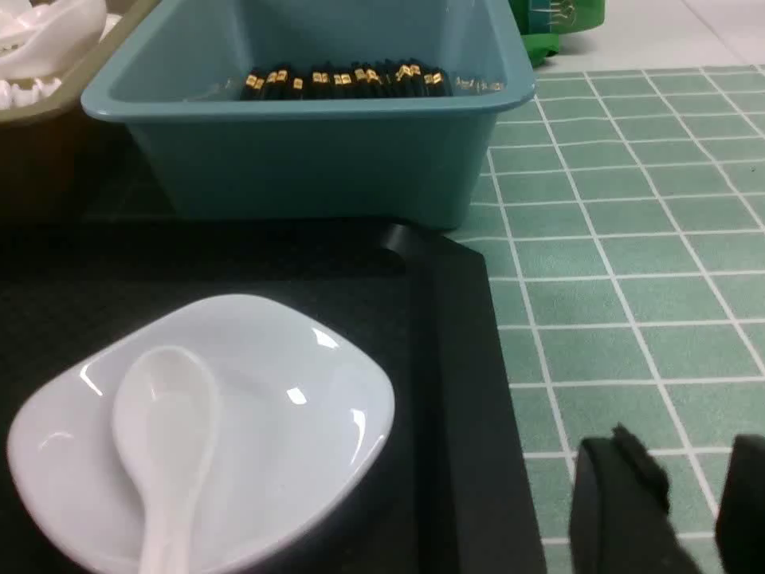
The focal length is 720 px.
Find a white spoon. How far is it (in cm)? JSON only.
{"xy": [162, 431], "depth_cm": 27.7}
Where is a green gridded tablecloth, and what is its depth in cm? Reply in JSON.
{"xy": [680, 263], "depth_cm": 36.7}
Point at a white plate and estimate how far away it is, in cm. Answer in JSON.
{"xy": [257, 415], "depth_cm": 28.1}
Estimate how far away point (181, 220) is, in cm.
41.6
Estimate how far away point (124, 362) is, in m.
0.295
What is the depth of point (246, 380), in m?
0.293
